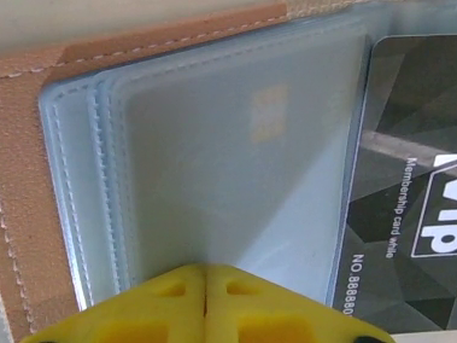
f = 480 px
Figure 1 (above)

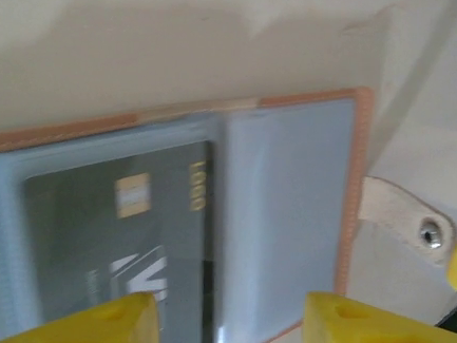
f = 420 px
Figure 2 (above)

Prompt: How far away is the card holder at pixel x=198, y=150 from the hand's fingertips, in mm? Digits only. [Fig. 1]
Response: 30

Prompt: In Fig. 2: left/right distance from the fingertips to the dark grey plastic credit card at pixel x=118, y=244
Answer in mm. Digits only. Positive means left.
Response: 30

